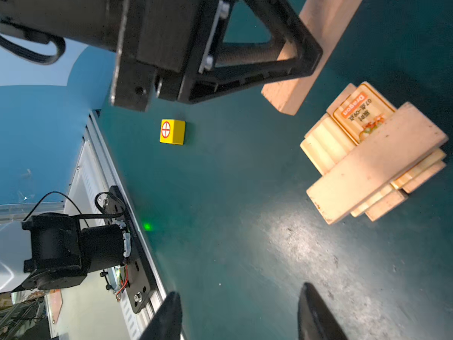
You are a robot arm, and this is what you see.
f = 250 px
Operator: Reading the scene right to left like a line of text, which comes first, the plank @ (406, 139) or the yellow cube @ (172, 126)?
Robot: the plank
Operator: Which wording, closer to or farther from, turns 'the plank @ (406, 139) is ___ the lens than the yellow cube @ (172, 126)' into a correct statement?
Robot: closer to
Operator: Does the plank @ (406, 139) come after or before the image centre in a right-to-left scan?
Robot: before
